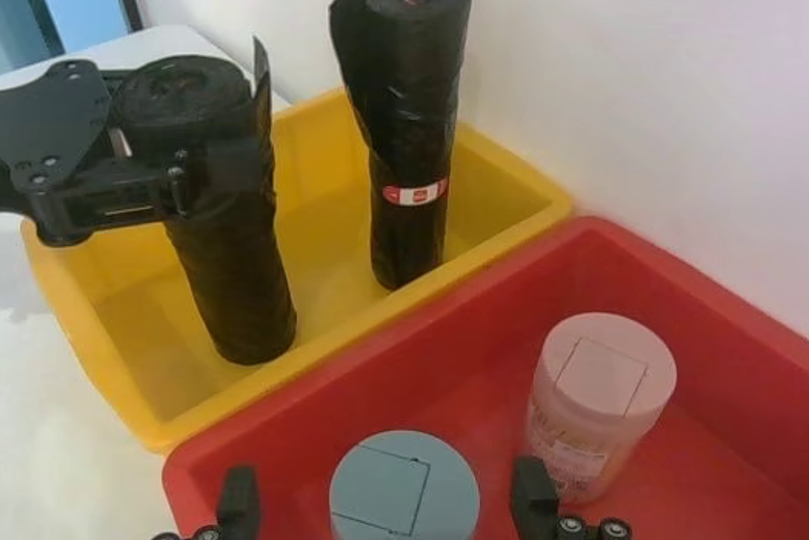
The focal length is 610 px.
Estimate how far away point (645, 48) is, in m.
0.250
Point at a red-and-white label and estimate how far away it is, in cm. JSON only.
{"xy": [405, 197], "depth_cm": 30.6}
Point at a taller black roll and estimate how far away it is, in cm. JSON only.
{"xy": [189, 114], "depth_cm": 20.5}
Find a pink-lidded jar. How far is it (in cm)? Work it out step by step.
Position in the image: (606, 371)
Endpoints: (537, 365), (640, 439)
Span in the image = √((640 − 537)² + (439 − 365)²) = 127 px
Physical span ≈ 4.7 cm
Depth = focal length × physical span ÷ span in the image = 610 × 4.7 ÷ 127 = 22.6 cm
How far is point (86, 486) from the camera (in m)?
0.298
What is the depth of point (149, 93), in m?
0.211
